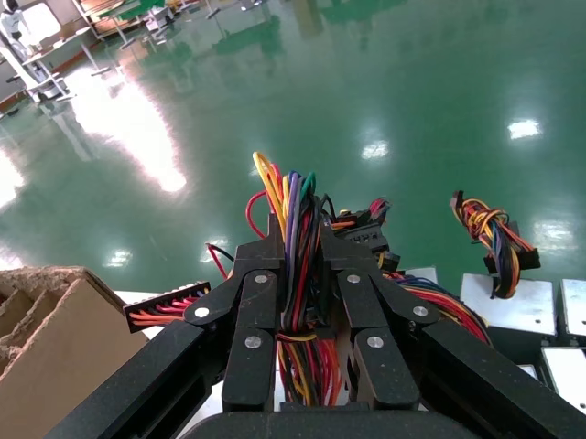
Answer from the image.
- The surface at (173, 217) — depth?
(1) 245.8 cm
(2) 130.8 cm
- 1
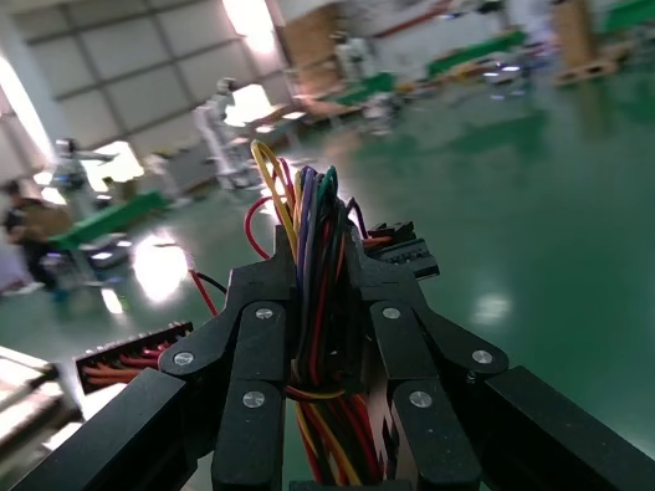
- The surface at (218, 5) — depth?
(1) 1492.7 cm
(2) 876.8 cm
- 2
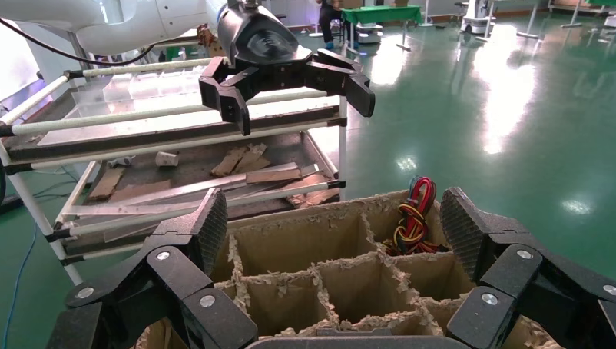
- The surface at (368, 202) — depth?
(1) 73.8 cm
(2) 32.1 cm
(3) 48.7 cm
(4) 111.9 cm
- 3
